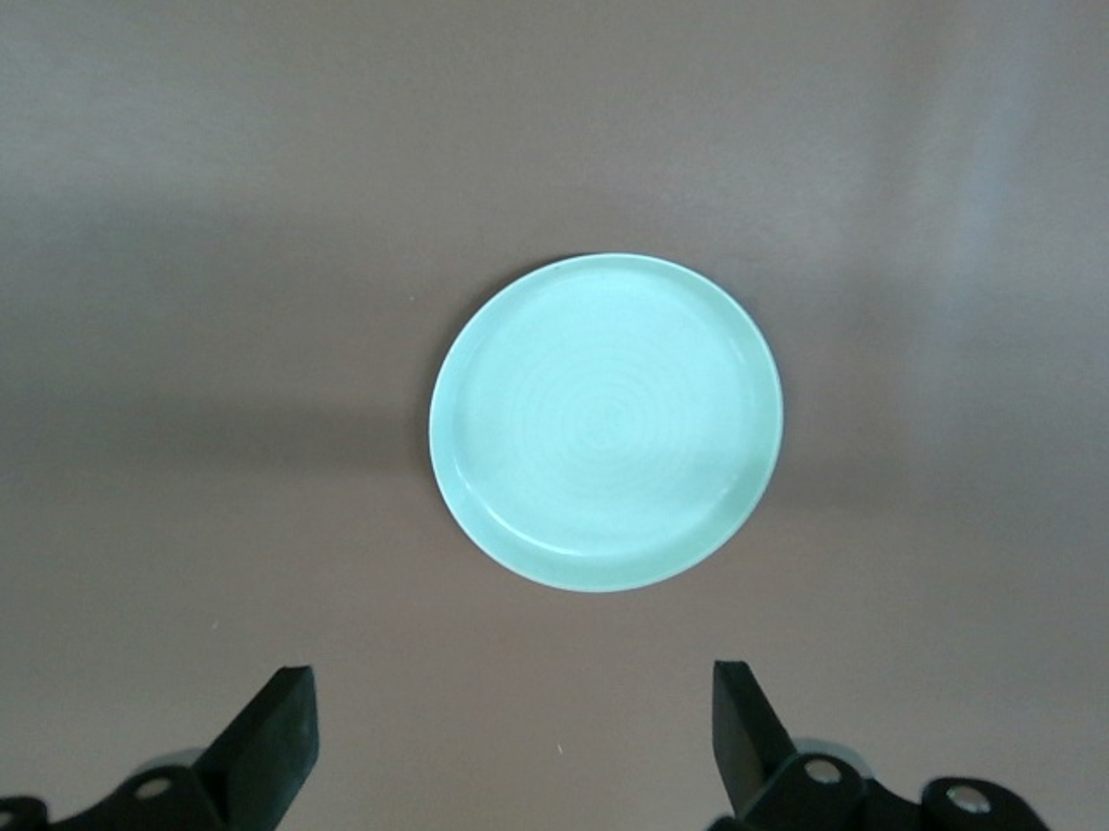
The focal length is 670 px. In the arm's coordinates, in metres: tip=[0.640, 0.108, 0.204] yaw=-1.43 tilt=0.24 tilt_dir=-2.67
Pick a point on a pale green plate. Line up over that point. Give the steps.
Pale green plate: pixel (607, 402)
Spot straight below the gripper: (508, 420)
Offset right in the picture ≈ 0.053 m
Offset up in the picture ≈ 0.007 m
Picture right, in the arm's axes = (cos(yaw), sin(yaw)) = (cos(-1.43), sin(-1.43)) = (0.140, -0.990)
Picture up, in the arm's axes = (-sin(yaw), cos(yaw)) = (0.990, 0.140)
Move = offset right × picture right + offset up × picture up = 0.053 × (0.140, -0.990) + 0.007 × (0.990, 0.140) = (0.014, -0.051) m
New position = tip + move = (0.640, 0.108) + (0.014, -0.051) = (0.654, 0.057) m
Distance to move = √(0.014² + (-0.051)²) = 0.053 m
Lined up to begin with (within 0.02 m)? 0.053 ≥ 0.02, so no
